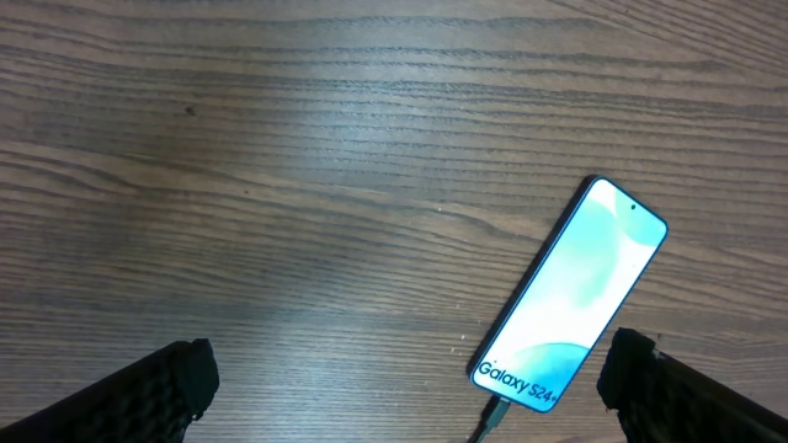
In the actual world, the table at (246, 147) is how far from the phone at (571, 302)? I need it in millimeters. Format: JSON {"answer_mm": 220}
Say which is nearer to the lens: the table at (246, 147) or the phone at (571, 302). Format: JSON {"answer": "table"}
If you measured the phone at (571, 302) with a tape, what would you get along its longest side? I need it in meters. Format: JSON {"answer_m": 0.156}
